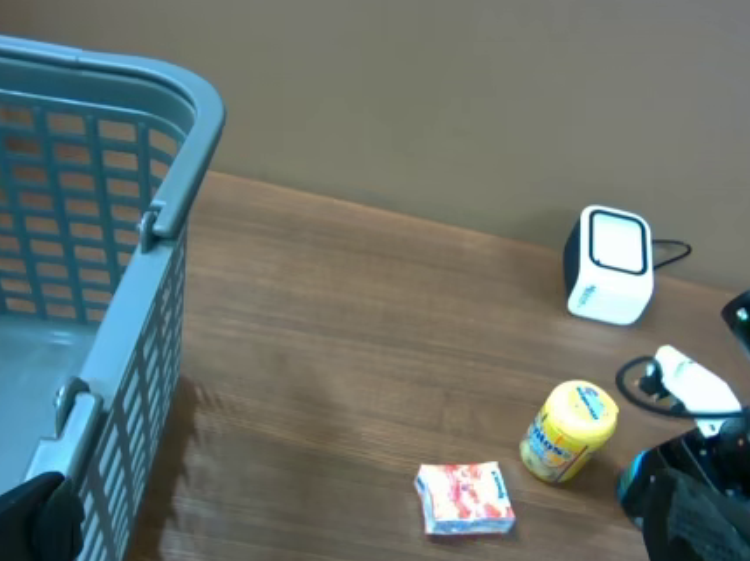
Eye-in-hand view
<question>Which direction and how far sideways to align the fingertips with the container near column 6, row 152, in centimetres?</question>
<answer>left by 25.6 cm</answer>
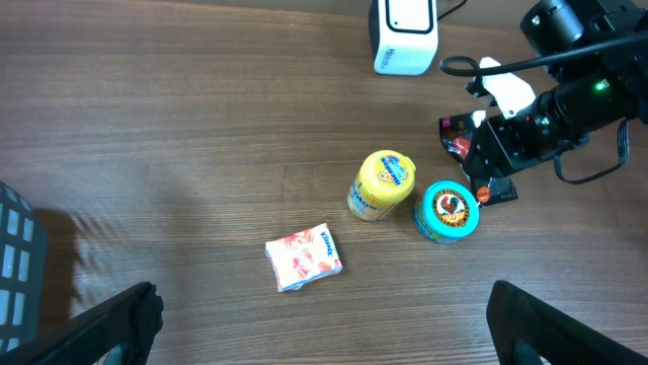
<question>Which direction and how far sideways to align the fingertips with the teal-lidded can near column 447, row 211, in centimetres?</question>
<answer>right by 14.7 cm</answer>
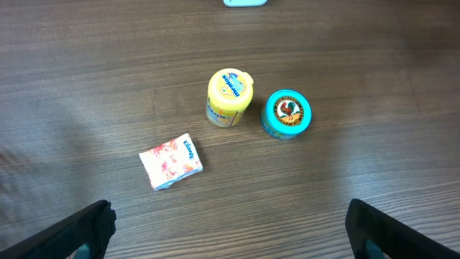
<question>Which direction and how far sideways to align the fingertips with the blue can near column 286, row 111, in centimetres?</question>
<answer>right by 8.5 cm</answer>
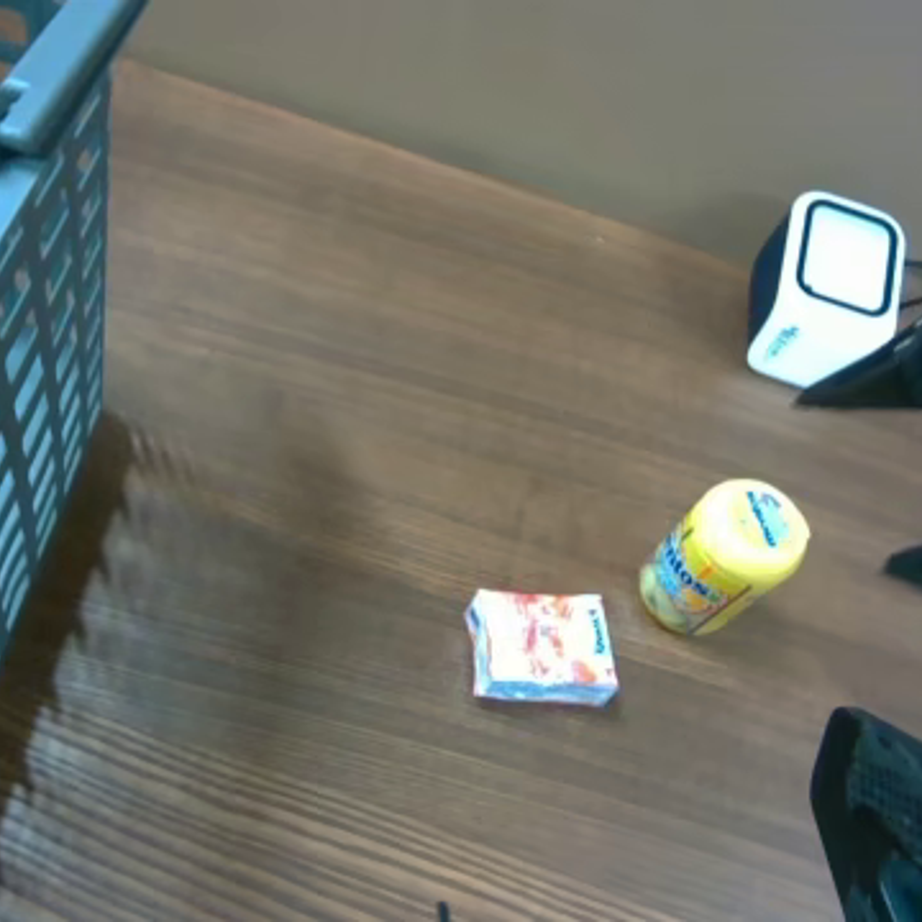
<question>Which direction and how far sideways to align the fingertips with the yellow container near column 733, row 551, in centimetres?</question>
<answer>right by 16.6 cm</answer>
